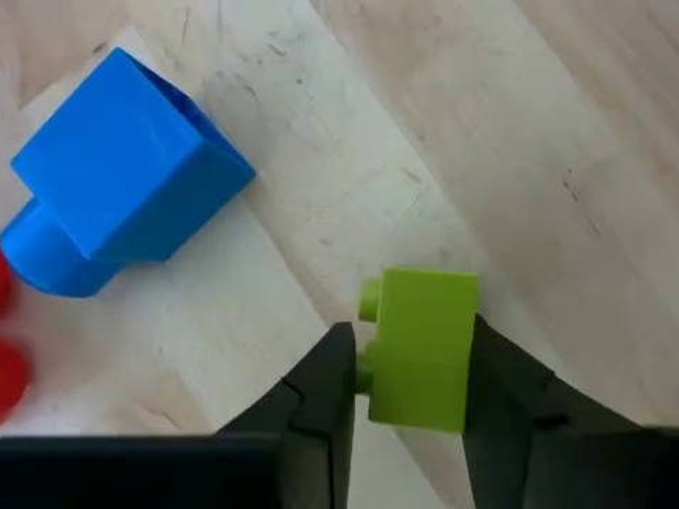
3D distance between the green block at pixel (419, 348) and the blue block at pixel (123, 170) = 7 cm
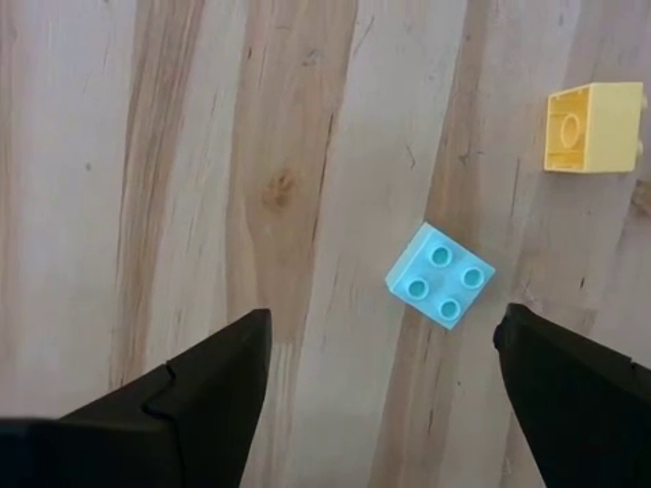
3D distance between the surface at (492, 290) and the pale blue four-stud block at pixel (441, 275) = 4 cm
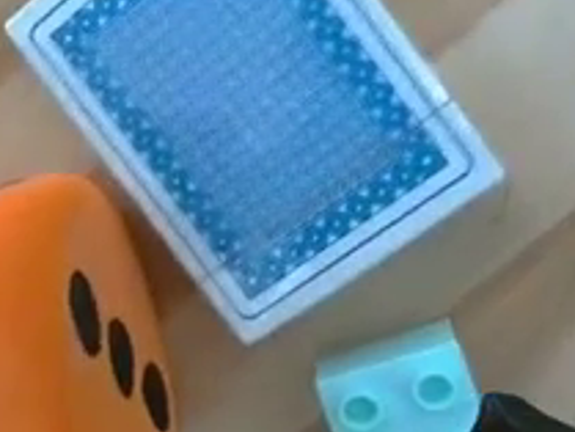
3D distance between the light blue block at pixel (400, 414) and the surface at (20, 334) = 9 cm
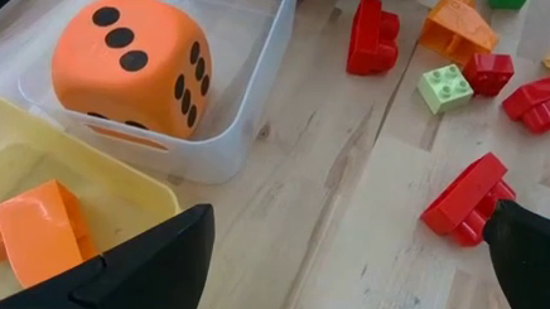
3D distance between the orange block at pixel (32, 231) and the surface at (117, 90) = 10 cm
